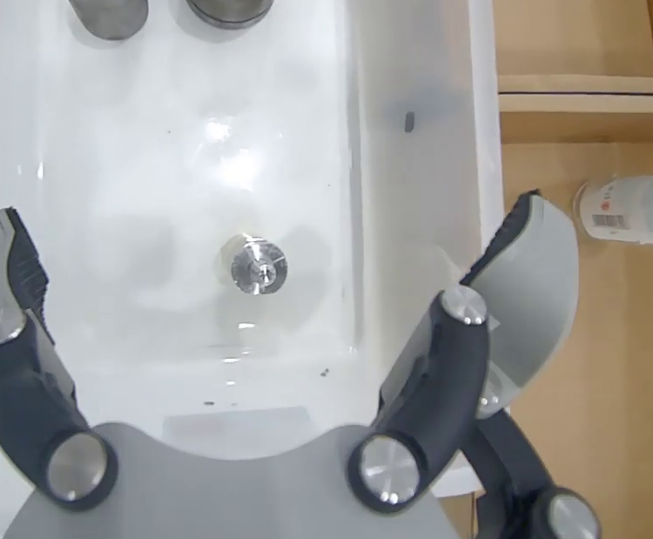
* **estimated depth of the point at (x=355, y=3):** 22cm
* **the point at (x=476, y=306) depth (from camera):** 9cm
* **the point at (x=536, y=419) camera range:** 29cm
* **the point at (x=344, y=400) camera range:** 26cm
* **the point at (x=309, y=268) distance to camera:** 24cm
* **the point at (x=568, y=306) camera depth:** 10cm
* **camera-to-point at (x=318, y=170) distance:** 23cm
